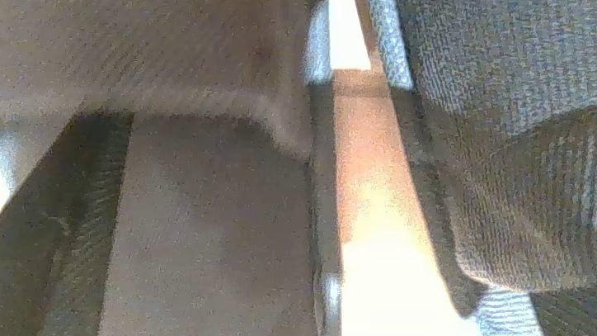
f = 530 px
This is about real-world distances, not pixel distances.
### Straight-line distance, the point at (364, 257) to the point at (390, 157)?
1.2 in

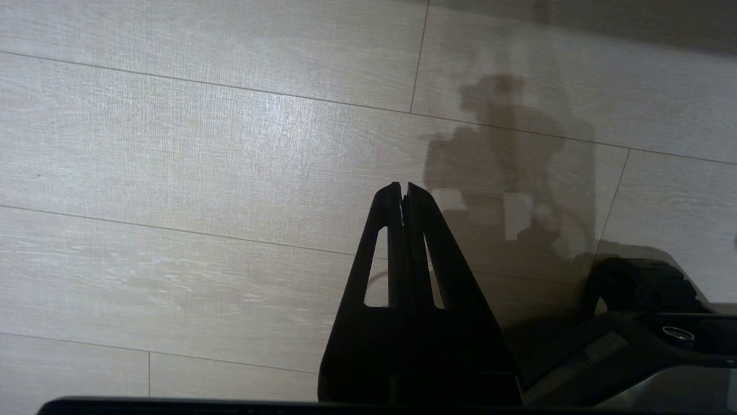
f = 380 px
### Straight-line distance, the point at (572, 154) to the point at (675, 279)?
7.2 in

